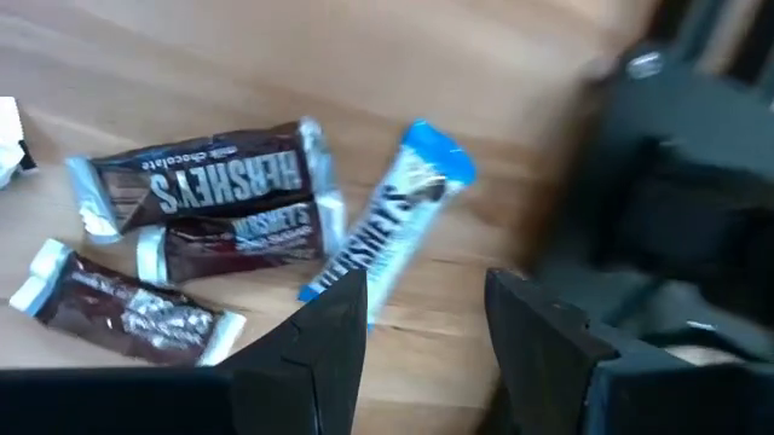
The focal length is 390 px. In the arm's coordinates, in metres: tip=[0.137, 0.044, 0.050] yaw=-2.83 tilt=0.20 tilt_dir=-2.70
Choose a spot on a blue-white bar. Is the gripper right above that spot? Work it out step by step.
Blue-white bar: pixel (387, 212)
Where the gripper would land: (386, 209)
Offset right in the image: about 0.001 m
Offset up in the image: about -0.001 m
Image right, in the arm's axes = (cos(yaw), sin(yaw)) = (cos(-2.83), sin(-2.83)) = (-0.952, -0.307)
Image up, in the arm's axes = (-sin(yaw), cos(yaw)) = (0.307, -0.952)
Move = offset right * image right + offset up * image up = 0.001 * (-0.952, -0.307) + (-0.001) * (0.307, -0.952) = (-0.001, 0.001) m
Goal = tip + move = (0.137, 0.044) + (-0.001, 0.001) = (0.136, 0.045) m
Distance to move = sqrt((-0.001)^2 + 0.001^2) = 0.001 m
Lined up (within 0.02 m)? 0.001 < 0.02, so yes
